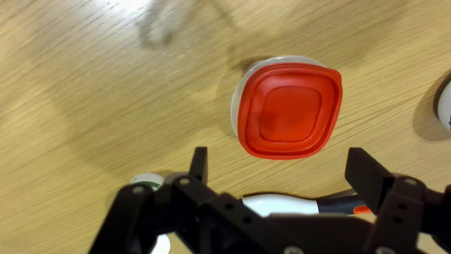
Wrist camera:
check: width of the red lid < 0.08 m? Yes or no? No
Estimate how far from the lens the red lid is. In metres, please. 0.293 m
